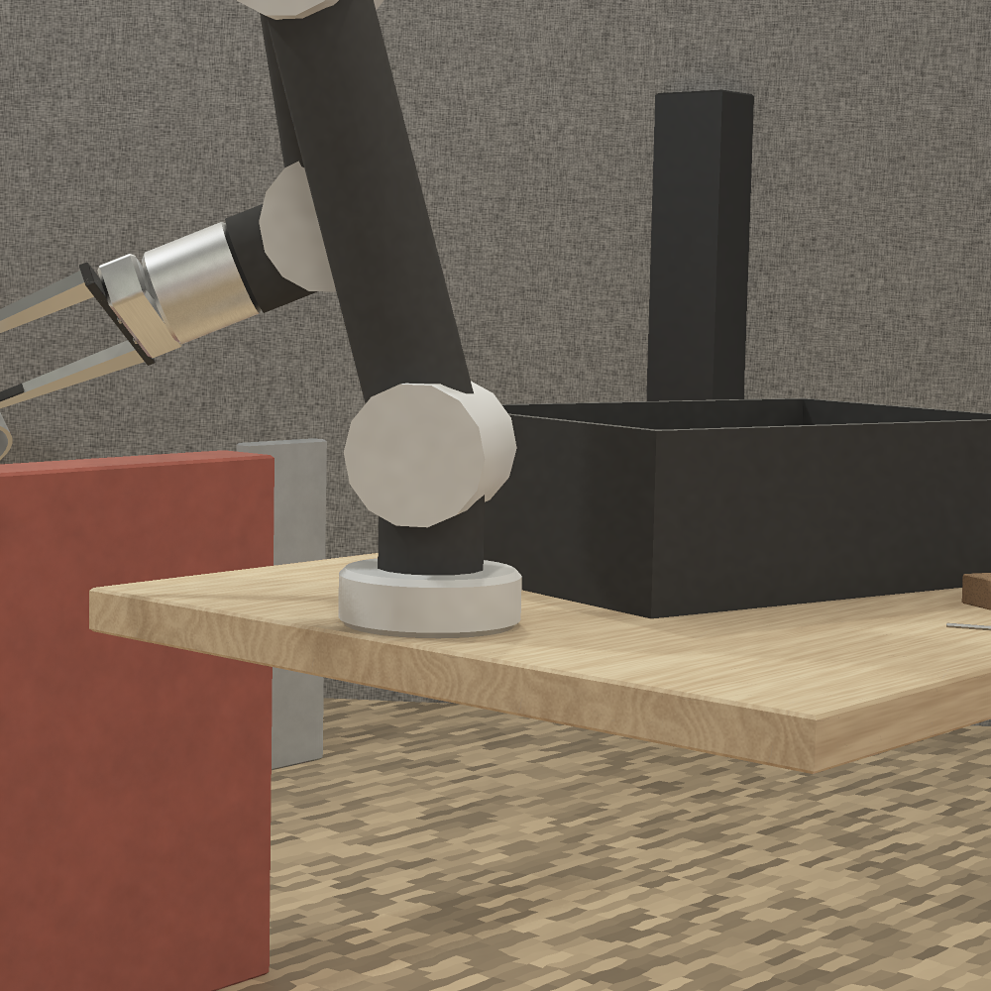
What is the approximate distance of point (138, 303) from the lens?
4.251 ft

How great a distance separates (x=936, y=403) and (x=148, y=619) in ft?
11.00

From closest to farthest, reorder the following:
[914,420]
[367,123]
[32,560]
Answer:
[367,123] < [914,420] < [32,560]

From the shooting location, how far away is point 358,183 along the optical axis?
4.039 feet

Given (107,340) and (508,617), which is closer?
(508,617)

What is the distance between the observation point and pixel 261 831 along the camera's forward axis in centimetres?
279.2

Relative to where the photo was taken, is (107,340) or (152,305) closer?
(152,305)

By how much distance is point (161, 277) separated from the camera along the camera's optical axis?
130.4cm

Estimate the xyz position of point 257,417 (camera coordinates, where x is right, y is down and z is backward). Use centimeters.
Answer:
(-53.5, -17.5, -465.0)

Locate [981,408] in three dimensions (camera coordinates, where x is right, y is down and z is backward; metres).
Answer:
(1.051, -0.188, -4.477)

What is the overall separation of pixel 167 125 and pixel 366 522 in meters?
0.99

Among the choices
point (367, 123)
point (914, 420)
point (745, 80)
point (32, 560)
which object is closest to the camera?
point (367, 123)

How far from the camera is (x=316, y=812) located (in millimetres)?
3692

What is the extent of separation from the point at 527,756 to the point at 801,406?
2.51m

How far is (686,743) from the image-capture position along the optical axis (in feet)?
3.55

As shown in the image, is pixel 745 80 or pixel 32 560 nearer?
pixel 32 560

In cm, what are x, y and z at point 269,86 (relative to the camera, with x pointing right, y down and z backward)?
(-50.0, -90.3, -457.3)

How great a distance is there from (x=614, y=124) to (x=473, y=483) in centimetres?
338.8

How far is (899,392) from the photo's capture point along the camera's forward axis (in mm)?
4492

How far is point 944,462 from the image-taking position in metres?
1.47

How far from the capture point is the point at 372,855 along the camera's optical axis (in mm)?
3420

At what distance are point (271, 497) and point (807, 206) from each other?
2.07m

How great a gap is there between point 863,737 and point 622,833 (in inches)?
101.00
